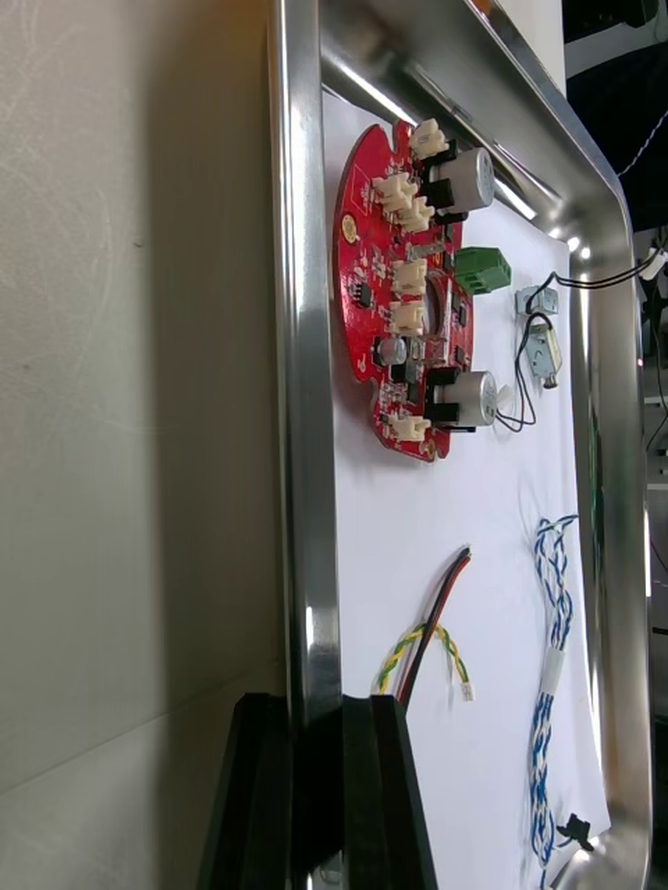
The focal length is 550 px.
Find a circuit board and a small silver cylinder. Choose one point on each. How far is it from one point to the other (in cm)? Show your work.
Circuit board: at (368, 255), depth ≈ 13.3 cm
Small silver cylinder: at (476, 397), depth ≈ 15.4 cm
Difference across the image ≈ 4.6 cm
Depth difference = 15.4 - 13.3 = 2.1 cm
Total distance = √(difference across the image² + depth difference²) = √(4.6² + 2.1²) = 5.1 cm
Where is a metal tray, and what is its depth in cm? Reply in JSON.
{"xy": [476, 78], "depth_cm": 16.4}
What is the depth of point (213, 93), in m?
0.12
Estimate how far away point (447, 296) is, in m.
0.17
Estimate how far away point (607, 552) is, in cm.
30.1
